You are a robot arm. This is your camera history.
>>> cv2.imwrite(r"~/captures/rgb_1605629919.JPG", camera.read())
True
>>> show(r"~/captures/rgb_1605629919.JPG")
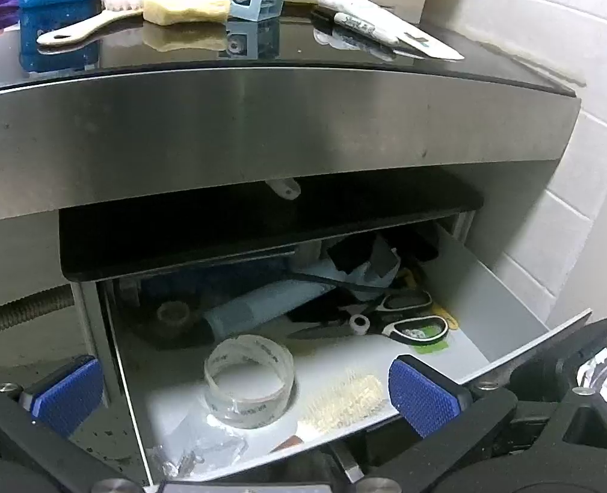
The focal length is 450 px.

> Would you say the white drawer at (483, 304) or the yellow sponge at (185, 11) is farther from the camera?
The white drawer, I'd say.
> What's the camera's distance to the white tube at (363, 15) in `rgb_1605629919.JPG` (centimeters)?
About 35.2 cm from the camera.
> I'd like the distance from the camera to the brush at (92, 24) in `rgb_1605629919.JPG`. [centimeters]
Somewhere near 24.9 cm.
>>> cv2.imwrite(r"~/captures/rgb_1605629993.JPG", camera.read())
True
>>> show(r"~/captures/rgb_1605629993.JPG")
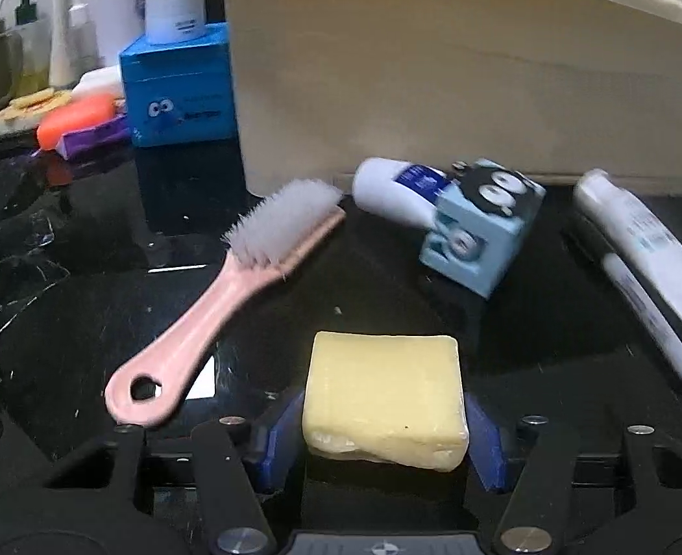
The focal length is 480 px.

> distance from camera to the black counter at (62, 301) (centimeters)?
It's roughly 21.2 cm from the lens.
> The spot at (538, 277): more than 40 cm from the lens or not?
No.
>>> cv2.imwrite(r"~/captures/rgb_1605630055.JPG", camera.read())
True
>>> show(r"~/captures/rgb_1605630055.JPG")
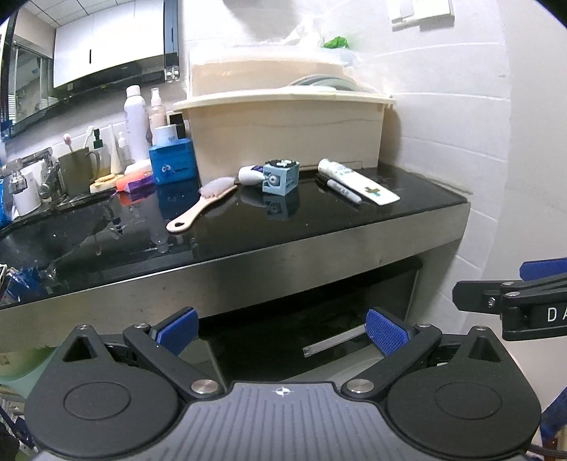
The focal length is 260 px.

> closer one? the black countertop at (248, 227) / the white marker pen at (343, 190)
The black countertop is nearer.
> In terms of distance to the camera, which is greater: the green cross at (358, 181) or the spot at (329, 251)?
The green cross at (358, 181) is more distant.
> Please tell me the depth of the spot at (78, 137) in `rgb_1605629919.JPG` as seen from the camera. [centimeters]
The spot at (78, 137) in `rgb_1605629919.JPG` sits about 19.1 cm away.
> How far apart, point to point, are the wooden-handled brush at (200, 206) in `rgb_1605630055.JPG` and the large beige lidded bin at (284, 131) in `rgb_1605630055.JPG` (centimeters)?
approx 19.6 cm
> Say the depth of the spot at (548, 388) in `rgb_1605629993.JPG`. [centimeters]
It's about 17.8 cm away.
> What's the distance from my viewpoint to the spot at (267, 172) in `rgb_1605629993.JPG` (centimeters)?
Close to 27.5 cm.
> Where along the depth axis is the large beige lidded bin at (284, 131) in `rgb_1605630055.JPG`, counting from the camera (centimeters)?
Around 41.9 cm.
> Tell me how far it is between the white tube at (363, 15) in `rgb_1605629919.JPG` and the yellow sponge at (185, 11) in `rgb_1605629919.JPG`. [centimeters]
That's roughly 16.0 cm.
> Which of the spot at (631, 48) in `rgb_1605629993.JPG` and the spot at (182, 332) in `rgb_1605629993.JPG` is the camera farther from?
The spot at (631, 48) in `rgb_1605629993.JPG`.
